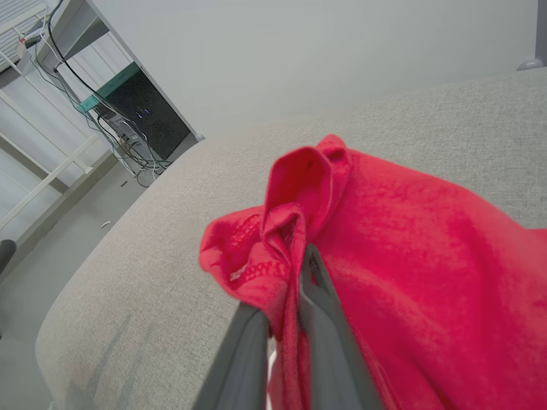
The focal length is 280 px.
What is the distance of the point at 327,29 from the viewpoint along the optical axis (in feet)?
1.724

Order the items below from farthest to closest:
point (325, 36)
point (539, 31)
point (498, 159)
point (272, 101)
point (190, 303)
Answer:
point (272, 101), point (325, 36), point (539, 31), point (190, 303), point (498, 159)

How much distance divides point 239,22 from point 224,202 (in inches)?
17.54

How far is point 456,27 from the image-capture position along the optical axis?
429 mm

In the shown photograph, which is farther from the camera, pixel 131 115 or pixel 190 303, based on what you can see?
pixel 131 115

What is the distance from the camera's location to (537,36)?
387 mm

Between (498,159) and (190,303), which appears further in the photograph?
(190,303)

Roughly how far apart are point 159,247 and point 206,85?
554 mm

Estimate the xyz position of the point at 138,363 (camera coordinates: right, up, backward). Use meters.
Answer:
(-0.122, -0.144, -0.252)

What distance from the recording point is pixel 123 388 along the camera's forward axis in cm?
24.4

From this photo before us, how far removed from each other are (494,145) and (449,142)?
3.7cm

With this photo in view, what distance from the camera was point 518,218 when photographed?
0.558 feet

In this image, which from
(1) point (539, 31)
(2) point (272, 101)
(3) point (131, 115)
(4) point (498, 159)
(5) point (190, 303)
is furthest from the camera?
(3) point (131, 115)

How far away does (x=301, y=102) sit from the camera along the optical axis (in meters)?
0.679

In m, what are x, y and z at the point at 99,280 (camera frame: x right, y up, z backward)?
(-0.249, -0.109, -0.404)

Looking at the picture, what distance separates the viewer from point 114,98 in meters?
1.251

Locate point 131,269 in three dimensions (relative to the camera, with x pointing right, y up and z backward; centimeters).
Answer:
(-19.2, -8.8, -38.2)

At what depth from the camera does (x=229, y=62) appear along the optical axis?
0.682m

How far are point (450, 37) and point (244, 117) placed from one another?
52.6 cm

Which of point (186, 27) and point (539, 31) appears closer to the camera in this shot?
point (539, 31)

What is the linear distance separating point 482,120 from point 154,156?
4.572ft

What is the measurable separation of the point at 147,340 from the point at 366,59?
57.9 cm

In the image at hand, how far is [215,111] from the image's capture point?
2.752ft
